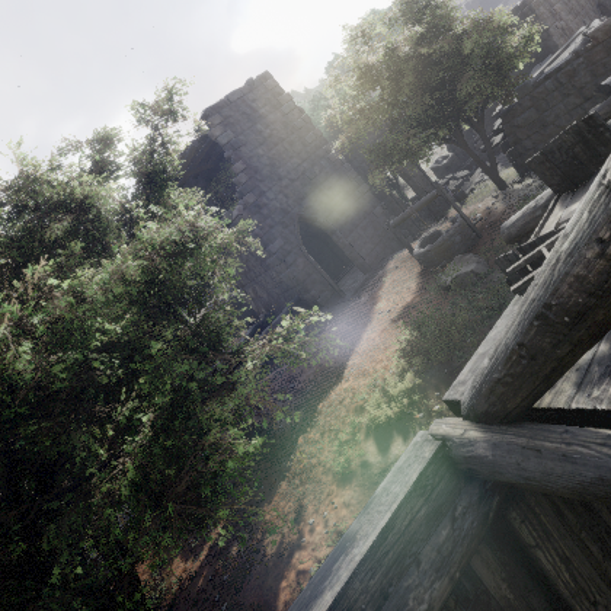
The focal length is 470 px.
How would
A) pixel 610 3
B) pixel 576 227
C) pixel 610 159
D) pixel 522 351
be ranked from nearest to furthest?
pixel 610 159 → pixel 576 227 → pixel 522 351 → pixel 610 3

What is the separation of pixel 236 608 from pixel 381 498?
5739 mm

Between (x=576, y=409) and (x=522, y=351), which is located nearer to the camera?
(x=522, y=351)

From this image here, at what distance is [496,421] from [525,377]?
728 mm

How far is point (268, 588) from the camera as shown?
794 cm

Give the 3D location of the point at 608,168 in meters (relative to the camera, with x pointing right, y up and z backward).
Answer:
(1.15, 0.52, -1.63)

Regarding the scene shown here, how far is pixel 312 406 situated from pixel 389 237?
1227 cm

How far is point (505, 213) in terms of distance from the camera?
1388cm

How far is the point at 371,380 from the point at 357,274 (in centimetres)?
1278

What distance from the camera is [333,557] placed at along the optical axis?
12.0 ft

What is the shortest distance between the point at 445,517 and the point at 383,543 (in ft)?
1.89

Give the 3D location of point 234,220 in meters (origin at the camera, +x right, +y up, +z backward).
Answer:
(-2.79, 3.55, -18.93)

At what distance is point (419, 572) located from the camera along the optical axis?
3539mm

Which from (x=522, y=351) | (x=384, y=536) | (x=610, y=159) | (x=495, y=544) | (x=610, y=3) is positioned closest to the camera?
(x=610, y=159)

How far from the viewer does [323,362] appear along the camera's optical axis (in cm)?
1309

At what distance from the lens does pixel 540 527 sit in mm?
4027

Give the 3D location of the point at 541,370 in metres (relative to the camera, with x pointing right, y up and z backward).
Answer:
(1.33, -0.35, -2.56)

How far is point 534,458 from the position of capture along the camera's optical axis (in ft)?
9.70

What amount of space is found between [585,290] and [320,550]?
7319mm

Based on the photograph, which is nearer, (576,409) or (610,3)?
(576,409)

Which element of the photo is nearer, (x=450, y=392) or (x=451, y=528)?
(x=451, y=528)

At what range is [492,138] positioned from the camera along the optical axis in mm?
18525

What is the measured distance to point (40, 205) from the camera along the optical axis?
8.12m
